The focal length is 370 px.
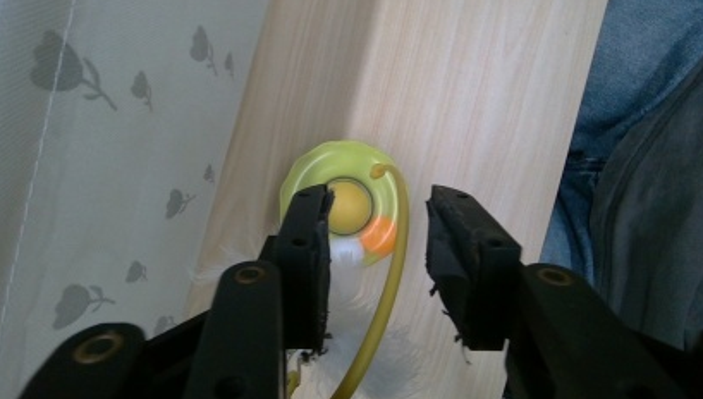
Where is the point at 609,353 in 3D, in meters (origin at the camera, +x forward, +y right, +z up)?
(0.053, 0.037, -0.022)

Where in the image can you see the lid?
[349,205]

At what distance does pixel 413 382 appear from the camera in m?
0.30

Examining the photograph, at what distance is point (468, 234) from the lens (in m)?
0.08

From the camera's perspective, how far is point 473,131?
0.960 feet

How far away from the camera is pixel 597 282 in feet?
1.05

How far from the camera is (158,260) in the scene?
223 mm

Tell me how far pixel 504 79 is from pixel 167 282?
11.30 inches

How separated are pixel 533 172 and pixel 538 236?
50 mm

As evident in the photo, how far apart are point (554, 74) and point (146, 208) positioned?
30.1cm

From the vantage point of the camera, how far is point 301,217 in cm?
9.0

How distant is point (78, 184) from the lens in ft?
0.46

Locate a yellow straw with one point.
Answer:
(392, 269)

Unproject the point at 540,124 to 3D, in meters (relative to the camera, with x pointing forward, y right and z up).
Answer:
(0.292, 0.148, 0.059)

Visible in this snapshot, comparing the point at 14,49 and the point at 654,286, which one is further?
the point at 654,286

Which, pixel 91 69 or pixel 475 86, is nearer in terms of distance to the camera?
pixel 91 69

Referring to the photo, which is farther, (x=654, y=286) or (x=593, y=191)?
(x=593, y=191)

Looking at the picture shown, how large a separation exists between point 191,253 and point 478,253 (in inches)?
9.60

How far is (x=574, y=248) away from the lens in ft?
1.10
